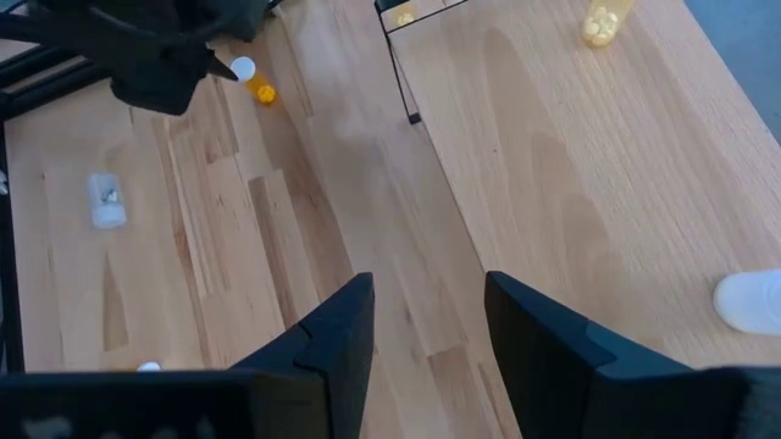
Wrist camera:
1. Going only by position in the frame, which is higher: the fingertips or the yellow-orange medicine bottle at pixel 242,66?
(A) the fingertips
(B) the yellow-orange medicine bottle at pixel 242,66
B
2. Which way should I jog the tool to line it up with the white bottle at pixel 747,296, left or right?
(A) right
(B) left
A
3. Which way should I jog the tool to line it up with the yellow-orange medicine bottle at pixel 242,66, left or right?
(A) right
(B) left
B
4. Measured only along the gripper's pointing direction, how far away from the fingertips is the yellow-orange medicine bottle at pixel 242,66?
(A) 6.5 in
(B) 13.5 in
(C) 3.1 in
B
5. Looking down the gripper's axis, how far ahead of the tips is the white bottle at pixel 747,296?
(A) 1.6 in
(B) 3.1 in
B
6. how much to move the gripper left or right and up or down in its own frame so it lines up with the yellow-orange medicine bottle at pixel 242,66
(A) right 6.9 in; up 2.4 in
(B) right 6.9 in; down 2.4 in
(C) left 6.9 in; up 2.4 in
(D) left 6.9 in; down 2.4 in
C
